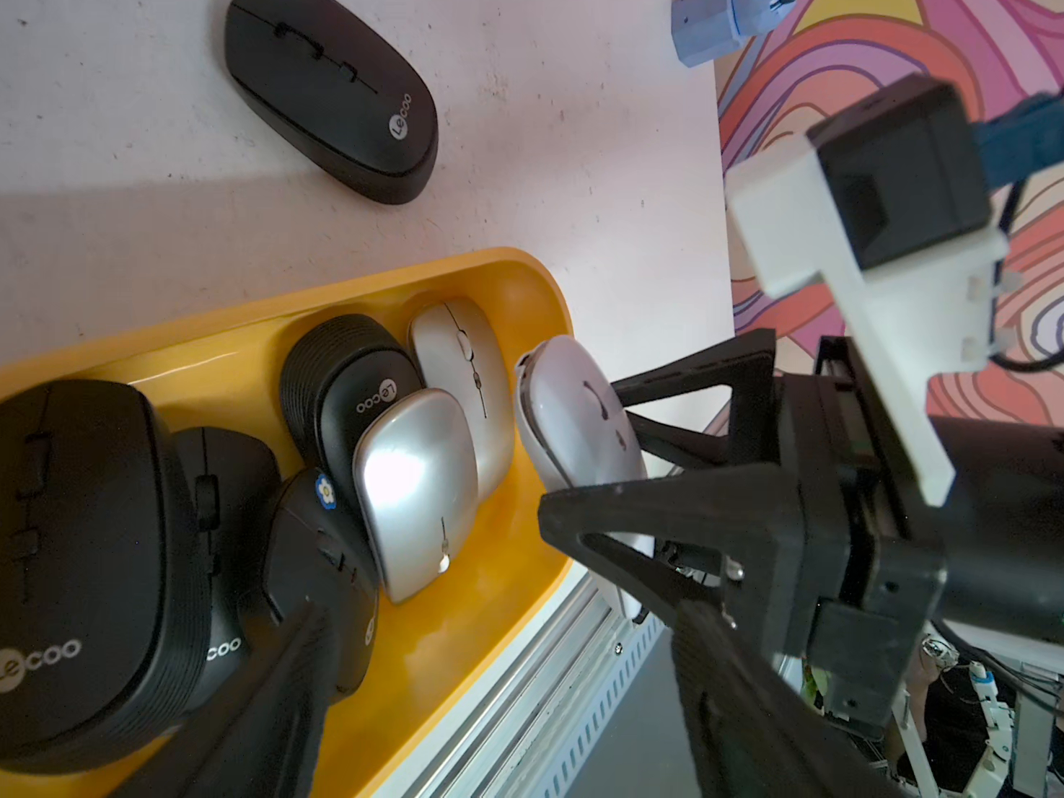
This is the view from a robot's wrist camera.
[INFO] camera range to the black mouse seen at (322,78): 19.1 centimeters
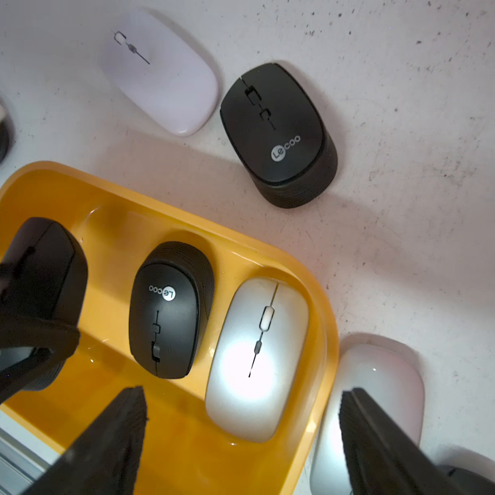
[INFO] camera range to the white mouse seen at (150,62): 23.5 centimeters
